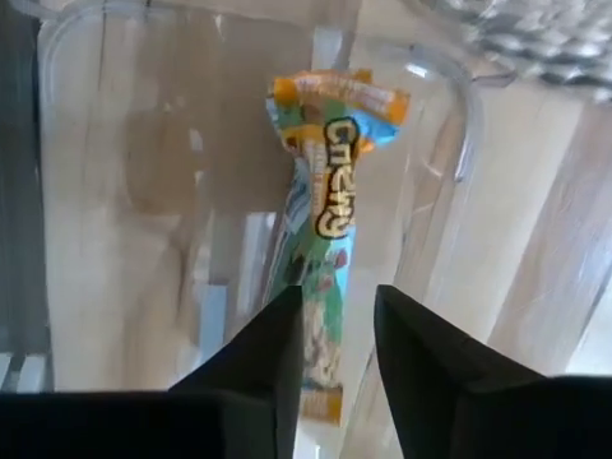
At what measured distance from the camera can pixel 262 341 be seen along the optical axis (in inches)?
2.88

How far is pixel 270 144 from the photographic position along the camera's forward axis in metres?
0.14

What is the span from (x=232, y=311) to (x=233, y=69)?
3.50 inches

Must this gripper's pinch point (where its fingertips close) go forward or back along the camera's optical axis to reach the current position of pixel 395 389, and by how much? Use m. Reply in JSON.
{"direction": "back", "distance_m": 0.023}

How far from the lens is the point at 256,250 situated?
0.503 ft

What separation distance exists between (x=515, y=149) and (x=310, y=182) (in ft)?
0.29

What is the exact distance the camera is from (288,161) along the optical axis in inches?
5.64

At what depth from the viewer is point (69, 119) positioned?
129mm

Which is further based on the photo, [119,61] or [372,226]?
[372,226]

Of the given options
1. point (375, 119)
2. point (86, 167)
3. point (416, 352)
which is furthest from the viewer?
point (86, 167)

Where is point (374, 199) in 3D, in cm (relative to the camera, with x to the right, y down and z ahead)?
(2.5, -1.1, 15.3)

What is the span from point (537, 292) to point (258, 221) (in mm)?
124

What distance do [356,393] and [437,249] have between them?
74 mm

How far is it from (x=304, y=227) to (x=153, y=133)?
0.06 meters

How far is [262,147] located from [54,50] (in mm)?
69

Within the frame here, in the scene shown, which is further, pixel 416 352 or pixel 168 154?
pixel 168 154

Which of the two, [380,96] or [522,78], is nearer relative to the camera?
[380,96]

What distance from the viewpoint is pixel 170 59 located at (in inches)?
5.02

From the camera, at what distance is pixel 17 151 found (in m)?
0.13

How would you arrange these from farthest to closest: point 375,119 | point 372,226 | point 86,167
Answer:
point 372,226
point 86,167
point 375,119

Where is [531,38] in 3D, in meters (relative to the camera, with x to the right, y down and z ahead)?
(0.075, -0.063, 0.138)

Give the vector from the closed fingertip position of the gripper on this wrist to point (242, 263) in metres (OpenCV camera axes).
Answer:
(-0.032, -0.006, 0.045)

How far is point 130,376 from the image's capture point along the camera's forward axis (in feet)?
0.55

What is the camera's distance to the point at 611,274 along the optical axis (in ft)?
0.59

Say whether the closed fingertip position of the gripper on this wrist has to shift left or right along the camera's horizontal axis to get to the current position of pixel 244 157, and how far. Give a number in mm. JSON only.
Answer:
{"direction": "left", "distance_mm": 29}

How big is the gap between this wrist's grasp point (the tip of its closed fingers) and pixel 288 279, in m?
0.02

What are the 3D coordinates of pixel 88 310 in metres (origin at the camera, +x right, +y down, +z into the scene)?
(-0.082, 0.031, 0.153)
